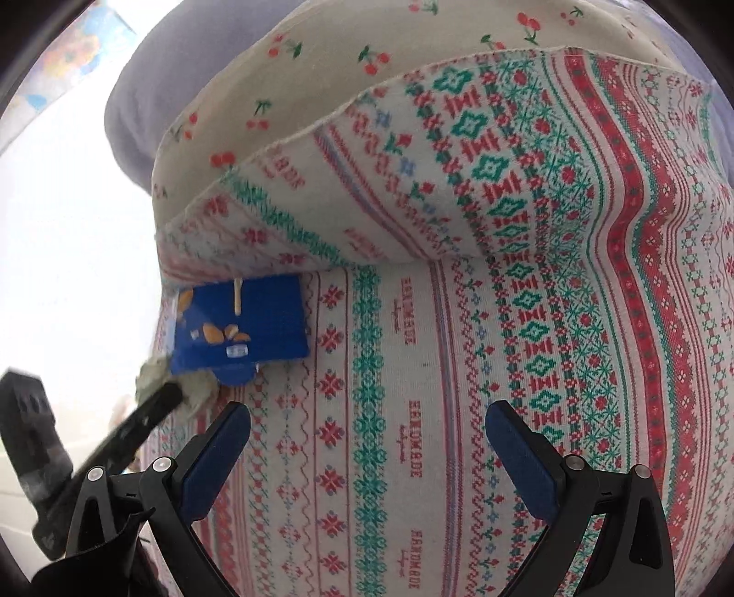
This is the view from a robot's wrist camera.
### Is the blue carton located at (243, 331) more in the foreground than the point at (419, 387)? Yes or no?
No.

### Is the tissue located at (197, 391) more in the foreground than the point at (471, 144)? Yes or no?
No.

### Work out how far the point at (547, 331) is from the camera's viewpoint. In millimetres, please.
136

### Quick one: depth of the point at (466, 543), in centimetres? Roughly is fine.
11

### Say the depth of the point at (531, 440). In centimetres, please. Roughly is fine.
7

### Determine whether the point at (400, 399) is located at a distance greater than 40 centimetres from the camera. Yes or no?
No.

